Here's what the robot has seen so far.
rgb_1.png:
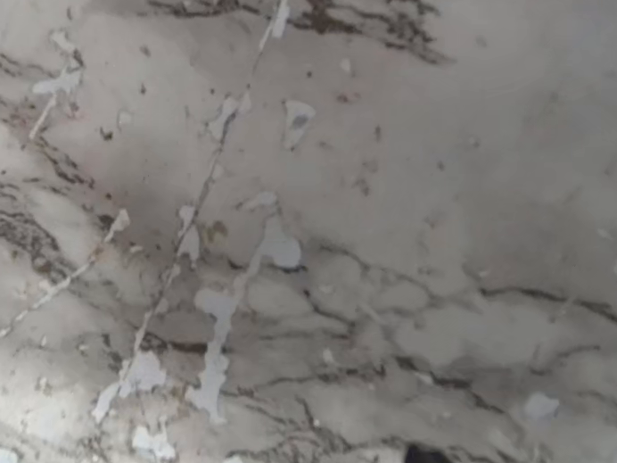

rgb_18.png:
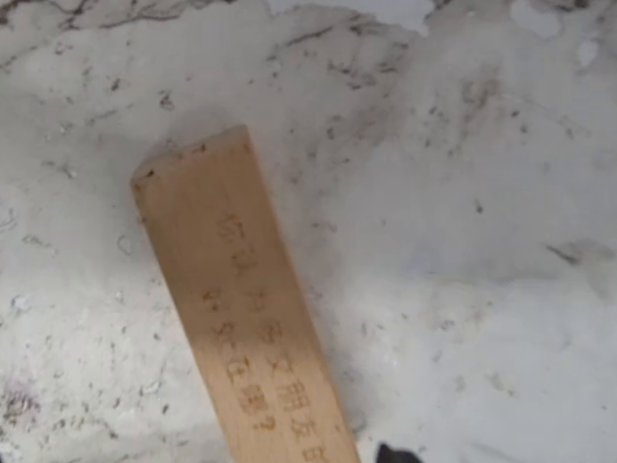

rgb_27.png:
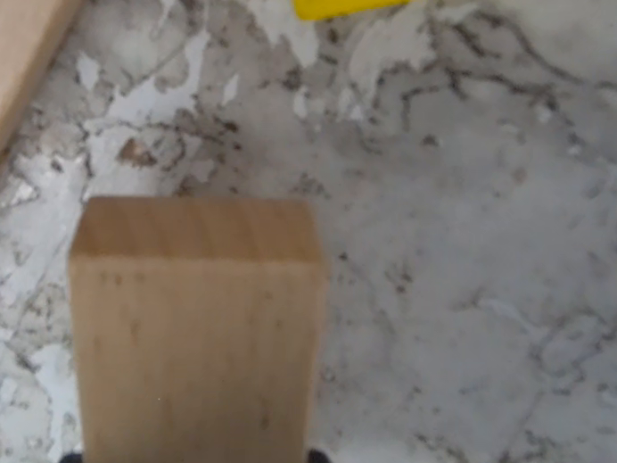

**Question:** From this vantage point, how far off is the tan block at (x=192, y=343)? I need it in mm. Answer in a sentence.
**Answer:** It's 72 mm away.

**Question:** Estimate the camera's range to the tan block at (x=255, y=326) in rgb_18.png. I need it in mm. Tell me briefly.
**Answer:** Close to 122 mm.

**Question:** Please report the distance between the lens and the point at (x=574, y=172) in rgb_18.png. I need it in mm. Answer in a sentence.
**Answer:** The depth is 136 mm.

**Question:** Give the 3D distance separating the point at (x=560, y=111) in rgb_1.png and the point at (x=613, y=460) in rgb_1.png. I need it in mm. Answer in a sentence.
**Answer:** That's roughly 70 mm.

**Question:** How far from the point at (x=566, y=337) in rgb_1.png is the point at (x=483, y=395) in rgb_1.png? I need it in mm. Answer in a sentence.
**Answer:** It's about 20 mm.

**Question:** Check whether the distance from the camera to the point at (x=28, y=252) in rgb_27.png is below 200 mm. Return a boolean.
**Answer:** true

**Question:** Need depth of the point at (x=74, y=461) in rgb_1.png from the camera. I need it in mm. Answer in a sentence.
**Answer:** It's 134 mm away.

